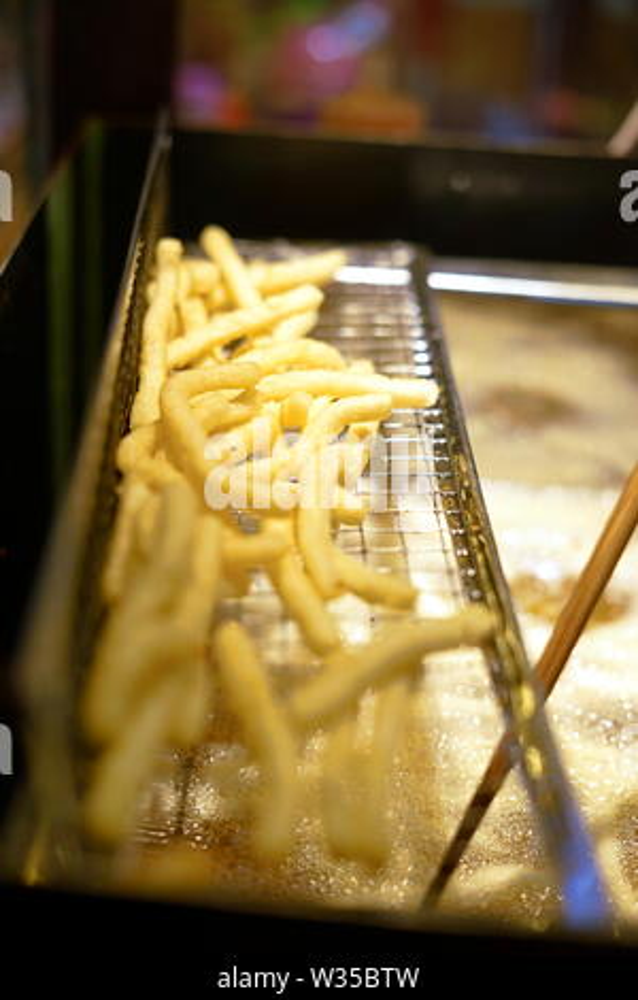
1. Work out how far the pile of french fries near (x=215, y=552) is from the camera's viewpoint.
63 centimetres
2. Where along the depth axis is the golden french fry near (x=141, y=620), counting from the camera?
59 centimetres
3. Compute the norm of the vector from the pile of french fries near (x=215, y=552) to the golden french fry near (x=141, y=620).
5 centimetres
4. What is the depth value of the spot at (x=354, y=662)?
62 centimetres
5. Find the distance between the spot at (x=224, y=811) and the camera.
75 centimetres
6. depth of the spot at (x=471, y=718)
85 centimetres
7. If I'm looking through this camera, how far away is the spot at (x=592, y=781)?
83 centimetres
